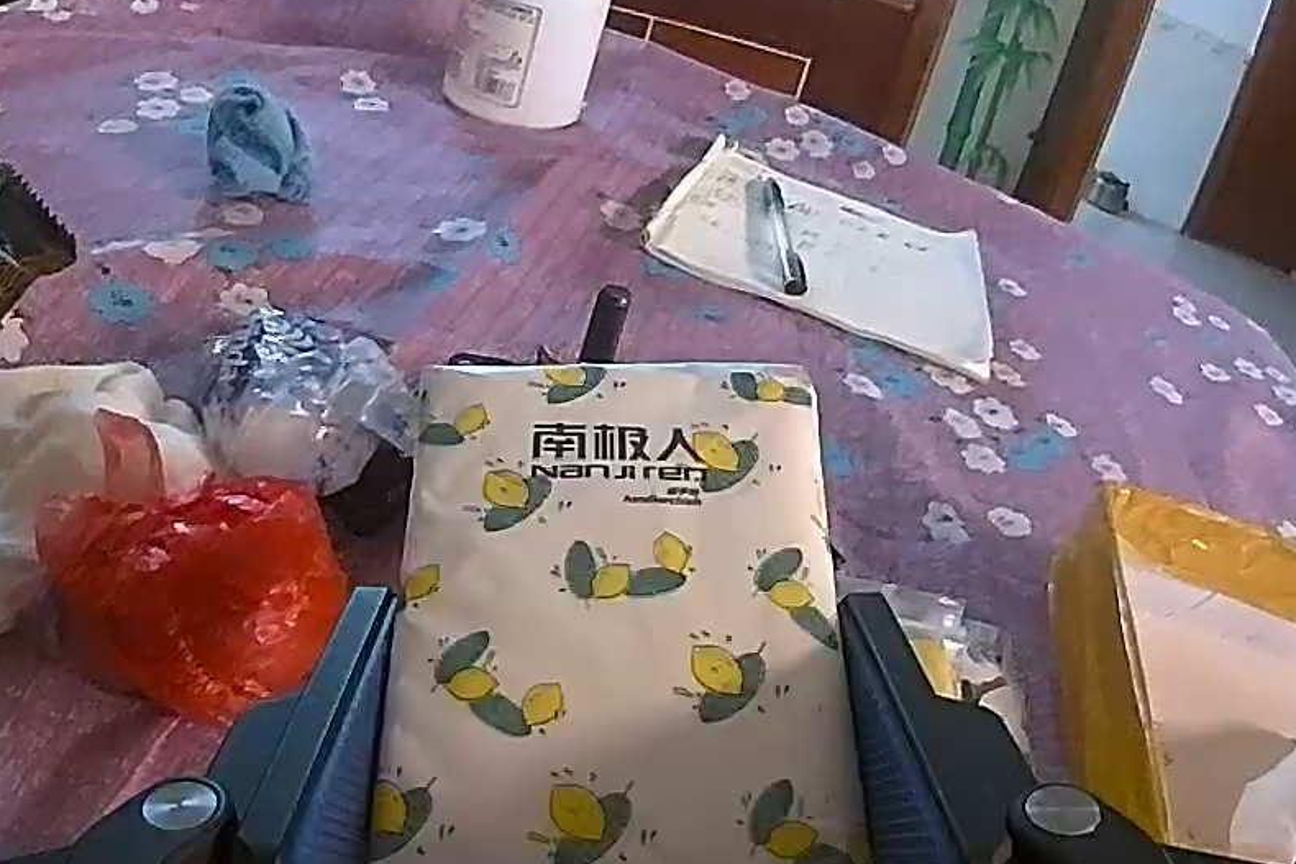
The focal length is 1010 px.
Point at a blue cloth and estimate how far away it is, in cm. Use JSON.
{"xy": [260, 146], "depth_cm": 39.0}
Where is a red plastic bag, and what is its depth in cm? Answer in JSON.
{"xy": [182, 574], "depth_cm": 17.4}
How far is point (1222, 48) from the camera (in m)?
3.957
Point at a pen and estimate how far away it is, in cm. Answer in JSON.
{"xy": [783, 241], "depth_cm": 50.0}
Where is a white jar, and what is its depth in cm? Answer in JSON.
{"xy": [525, 30], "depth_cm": 54.4}
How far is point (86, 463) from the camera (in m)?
0.208
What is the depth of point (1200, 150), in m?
4.175
